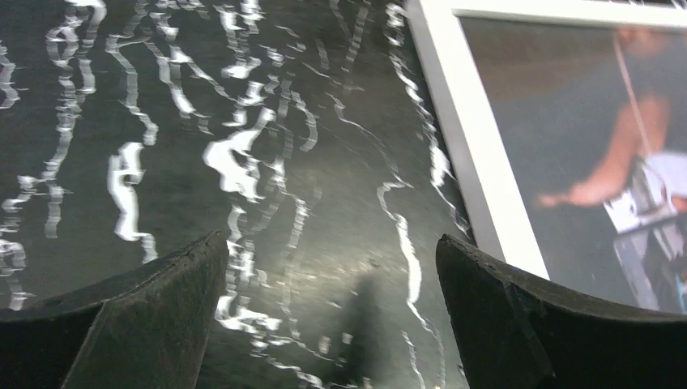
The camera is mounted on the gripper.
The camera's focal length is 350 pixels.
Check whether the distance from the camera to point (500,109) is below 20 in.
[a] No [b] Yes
b
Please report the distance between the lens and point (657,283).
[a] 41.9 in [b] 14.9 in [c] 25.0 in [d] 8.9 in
d
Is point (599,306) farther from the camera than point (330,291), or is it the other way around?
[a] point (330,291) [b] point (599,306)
a
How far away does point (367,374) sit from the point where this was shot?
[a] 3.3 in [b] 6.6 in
b
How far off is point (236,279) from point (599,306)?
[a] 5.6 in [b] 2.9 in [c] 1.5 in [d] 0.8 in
a
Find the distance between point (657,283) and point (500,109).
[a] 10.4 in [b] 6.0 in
b
